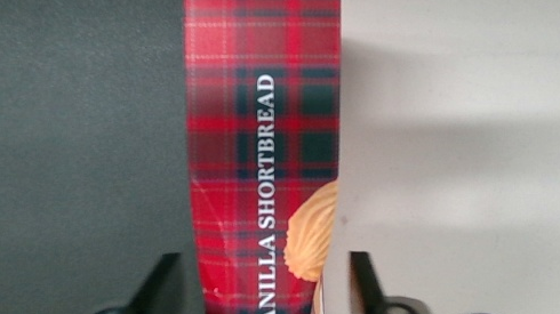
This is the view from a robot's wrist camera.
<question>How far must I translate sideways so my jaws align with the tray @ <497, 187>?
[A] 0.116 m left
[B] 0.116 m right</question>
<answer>[B] 0.116 m right</answer>
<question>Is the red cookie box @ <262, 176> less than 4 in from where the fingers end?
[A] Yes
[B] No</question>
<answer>[A] Yes</answer>
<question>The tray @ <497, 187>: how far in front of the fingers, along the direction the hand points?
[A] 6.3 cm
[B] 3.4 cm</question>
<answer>[A] 6.3 cm</answer>
